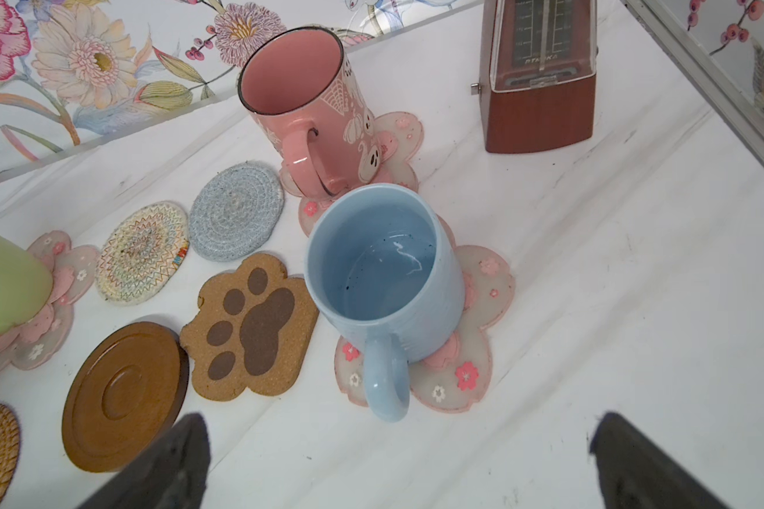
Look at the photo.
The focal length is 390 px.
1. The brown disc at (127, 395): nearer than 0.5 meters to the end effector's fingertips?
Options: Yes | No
Yes
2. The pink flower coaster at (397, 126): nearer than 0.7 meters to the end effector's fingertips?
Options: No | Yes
Yes
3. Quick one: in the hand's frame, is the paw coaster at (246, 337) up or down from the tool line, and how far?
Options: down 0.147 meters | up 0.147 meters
down 0.147 meters
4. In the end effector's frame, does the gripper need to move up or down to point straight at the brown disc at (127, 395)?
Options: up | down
down
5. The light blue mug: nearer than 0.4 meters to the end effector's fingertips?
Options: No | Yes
Yes
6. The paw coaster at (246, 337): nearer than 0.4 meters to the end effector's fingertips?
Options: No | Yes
Yes
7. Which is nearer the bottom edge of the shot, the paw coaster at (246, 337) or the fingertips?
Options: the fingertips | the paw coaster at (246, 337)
the fingertips
